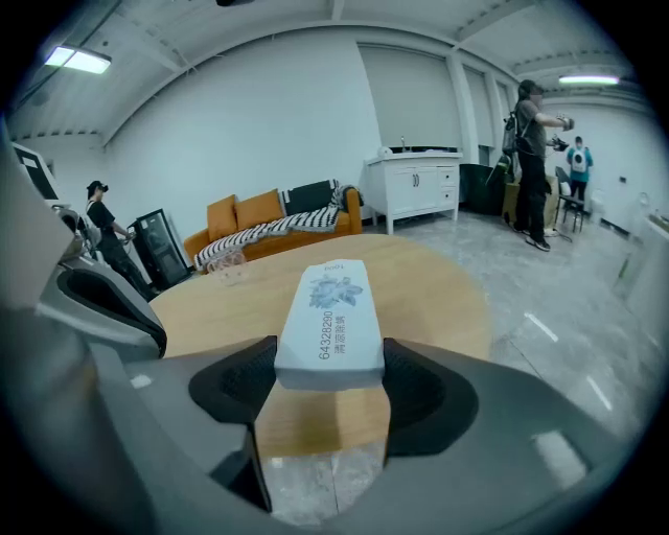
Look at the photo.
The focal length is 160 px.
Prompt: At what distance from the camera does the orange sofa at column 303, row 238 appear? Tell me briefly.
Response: The distance from the camera to the orange sofa at column 303, row 238 is 4.3ft.

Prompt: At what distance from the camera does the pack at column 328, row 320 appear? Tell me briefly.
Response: The distance from the camera to the pack at column 328, row 320 is 0.3ft.

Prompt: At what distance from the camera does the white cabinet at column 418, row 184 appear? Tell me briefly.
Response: The distance from the camera to the white cabinet at column 418, row 184 is 4.6ft.

